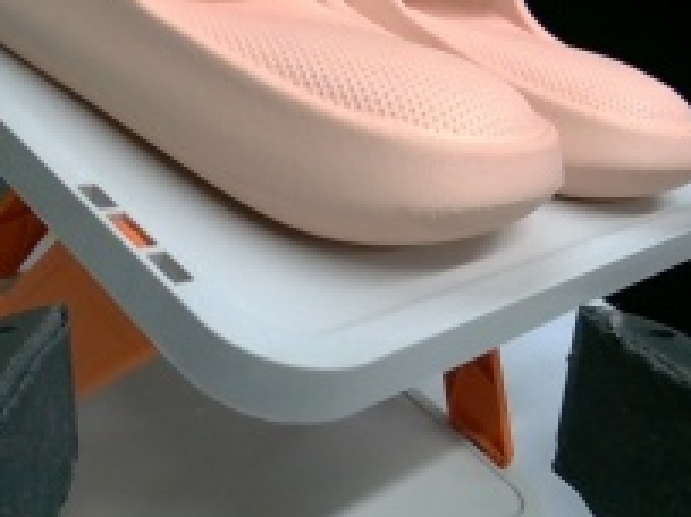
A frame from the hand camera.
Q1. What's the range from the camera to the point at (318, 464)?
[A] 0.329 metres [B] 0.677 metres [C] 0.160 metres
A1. A

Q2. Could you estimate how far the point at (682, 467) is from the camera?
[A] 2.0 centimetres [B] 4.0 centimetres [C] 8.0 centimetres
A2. C

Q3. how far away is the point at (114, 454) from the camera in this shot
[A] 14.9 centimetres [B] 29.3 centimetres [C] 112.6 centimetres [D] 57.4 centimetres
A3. B

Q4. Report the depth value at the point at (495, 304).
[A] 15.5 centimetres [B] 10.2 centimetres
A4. A

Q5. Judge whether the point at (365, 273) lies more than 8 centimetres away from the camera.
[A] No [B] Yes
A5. B

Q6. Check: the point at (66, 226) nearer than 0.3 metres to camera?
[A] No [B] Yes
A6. B

